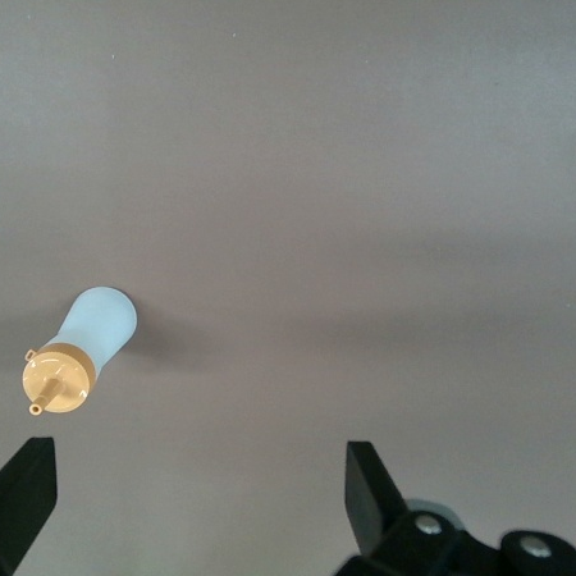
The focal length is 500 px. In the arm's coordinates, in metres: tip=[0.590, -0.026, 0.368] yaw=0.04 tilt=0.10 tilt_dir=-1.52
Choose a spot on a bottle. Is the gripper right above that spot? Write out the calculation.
Bottle: pixel (81, 347)
Going straight down, the gripper lands at: (222, 252)
Gap right in the picture ≈ -0.114 m
Gap up in the picture ≈ -0.052 m
Picture right, in the arm's axes = (cos(yaw), sin(yaw)) = (cos(0.04), sin(0.04)) = (0.999, 0.040)
Picture up, in the arm's axes = (-sin(yaw), cos(yaw)) = (-0.040, 0.999)
Move = gap right × picture right + gap up × picture up = -0.114 × (0.999, 0.040) + (-0.052) × (-0.040, 0.999) = (-0.112, -0.057) m
New position = tip + move = (0.590, -0.026) + (-0.112, -0.057) = (0.478, -0.083) m
Distance to move = √((-0.112)² + (-0.057)²) = 0.126 m
Lined up (within 0.02 m)? 0.126 ≥ 0.02, so no
